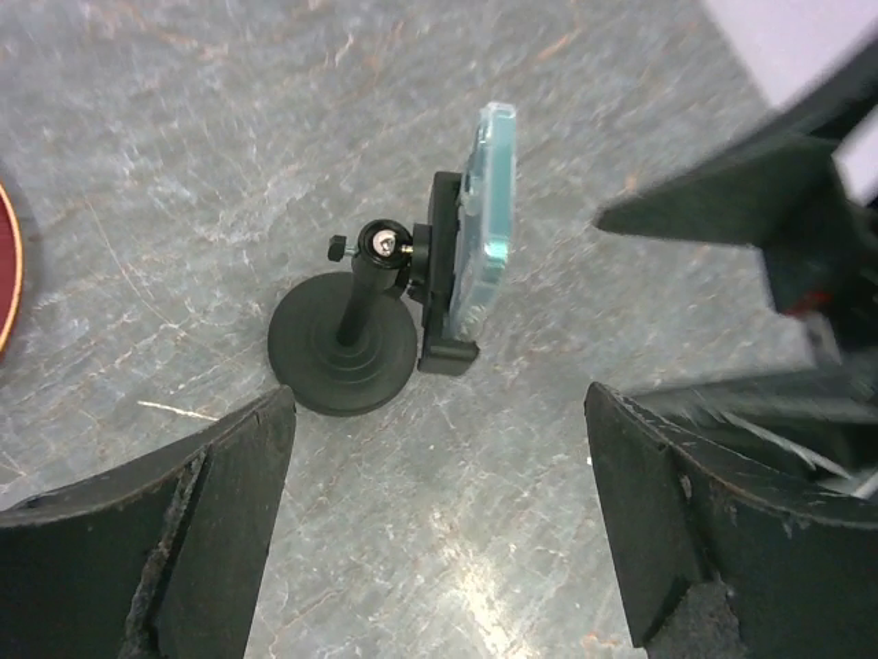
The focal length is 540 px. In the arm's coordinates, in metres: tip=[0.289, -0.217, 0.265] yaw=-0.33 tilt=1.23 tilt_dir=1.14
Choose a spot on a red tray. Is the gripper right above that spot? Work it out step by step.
Red tray: at (10, 236)
Where the gripper would land: (349, 474)
Gap right in the picture ≈ -0.239 m
Gap up in the picture ≈ 0.151 m
Picture right, in the arm's axes = (cos(yaw), sin(yaw)) = (cos(-0.33), sin(-0.33)) = (0.946, -0.324)
Picture up, in the arm's axes = (-sin(yaw), cos(yaw)) = (0.324, 0.946)
Move = gap right * picture right + gap up * picture up = -0.239 * (0.946, -0.324) + 0.151 * (0.324, 0.946) = (-0.177, 0.220) m
New position = tip + move = (0.289, -0.217) + (-0.177, 0.220) = (0.112, 0.003) m
Length of the move = sqrt((-0.177)^2 + 0.220^2) = 0.282 m
Lined up (within 0.02 m)? 0.282 >= 0.02, so no
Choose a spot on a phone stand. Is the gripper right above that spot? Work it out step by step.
Phone stand: at (343, 337)
Where the gripper would land: (349, 474)
Gap right in the picture ≈ -0.012 m
Gap up in the picture ≈ 0.092 m
Picture right, in the arm's axes = (cos(yaw), sin(yaw)) = (cos(-0.33), sin(-0.33)) = (0.946, -0.324)
Picture up, in the arm's axes = (-sin(yaw), cos(yaw)) = (0.324, 0.946)
Move = gap right * picture right + gap up * picture up = -0.012 * (0.946, -0.324) + 0.092 * (0.324, 0.946) = (0.018, 0.091) m
New position = tip + move = (0.289, -0.217) + (0.018, 0.091) = (0.307, -0.126) m
Length of the move = sqrt(0.018^2 + 0.091^2) = 0.093 m
Lined up (within 0.02 m)? 0.093 >= 0.02, so no
